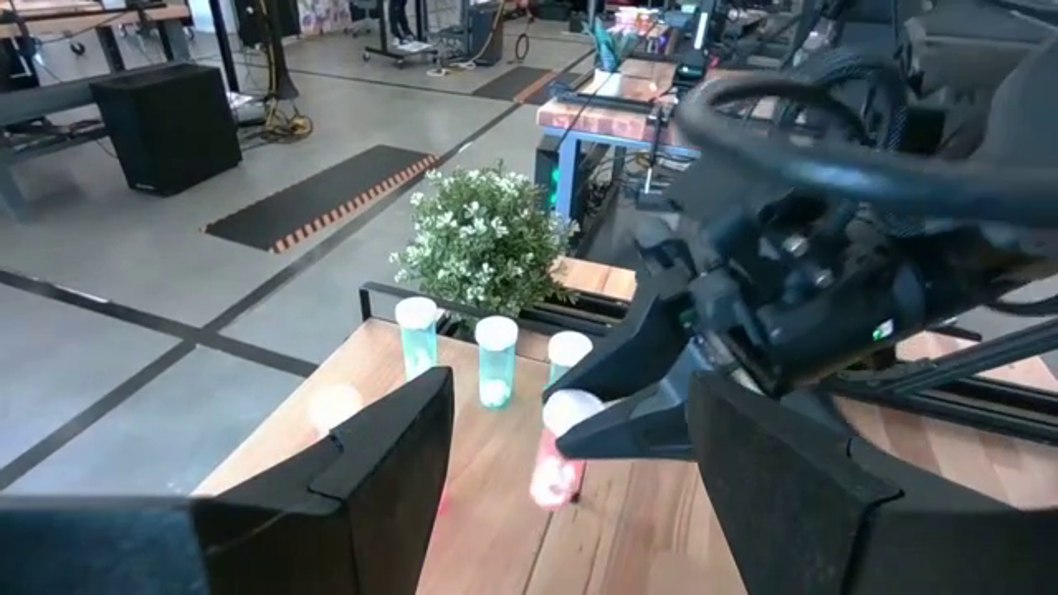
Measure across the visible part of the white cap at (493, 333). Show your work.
Actual size: about 2.7 cm
Endpoints: (475, 333), (516, 333)
Size in pixels = 516 - 475 = 41 px
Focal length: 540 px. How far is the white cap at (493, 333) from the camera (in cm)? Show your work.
Depth = focal length * actual size / size in pixels = 540 * 2.7 / 41 = 35.6 cm
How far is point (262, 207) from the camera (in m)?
2.773
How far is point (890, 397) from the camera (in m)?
0.592
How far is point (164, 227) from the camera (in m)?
2.552
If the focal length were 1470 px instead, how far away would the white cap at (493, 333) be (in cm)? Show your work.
Depth = focal length * actual size / size in pixels = 1470 * 2.7 / 41 = 96.8 cm
